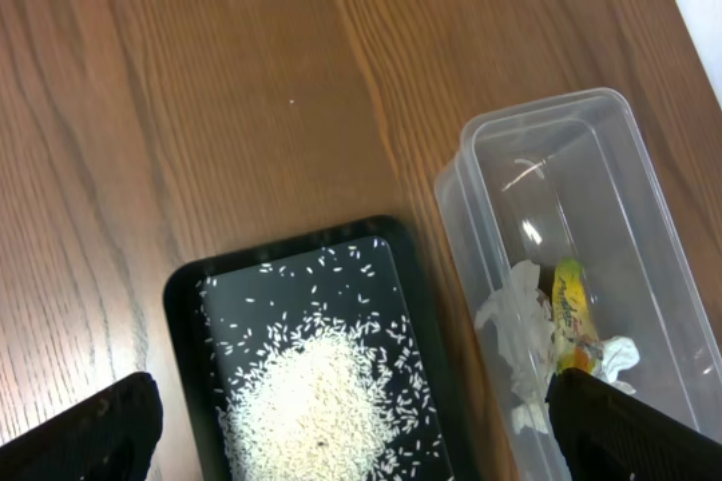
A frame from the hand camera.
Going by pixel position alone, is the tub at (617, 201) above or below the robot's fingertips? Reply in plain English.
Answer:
The tub at (617, 201) appears above the robot's fingertips in the camera image.
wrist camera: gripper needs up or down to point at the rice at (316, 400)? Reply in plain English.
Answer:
Down in the wrist-cam view.
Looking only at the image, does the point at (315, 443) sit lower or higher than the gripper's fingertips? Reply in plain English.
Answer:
In the image, the point at (315, 443) appears lower than the gripper's fingertips.
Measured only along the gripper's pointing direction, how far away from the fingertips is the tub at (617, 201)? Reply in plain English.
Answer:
Approx. 24.3 cm.
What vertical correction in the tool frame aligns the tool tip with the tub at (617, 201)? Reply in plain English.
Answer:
Go 4.6 cm down.
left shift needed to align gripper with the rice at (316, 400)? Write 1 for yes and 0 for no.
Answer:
1
